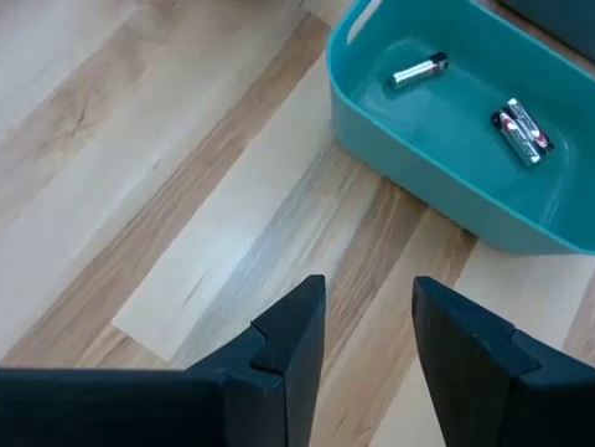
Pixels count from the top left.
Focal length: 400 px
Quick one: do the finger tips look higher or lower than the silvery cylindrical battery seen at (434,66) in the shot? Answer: lower
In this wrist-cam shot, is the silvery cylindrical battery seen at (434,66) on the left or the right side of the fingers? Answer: right
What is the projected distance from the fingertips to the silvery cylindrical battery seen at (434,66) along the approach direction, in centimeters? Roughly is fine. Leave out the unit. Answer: 23
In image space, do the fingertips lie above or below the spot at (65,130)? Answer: below
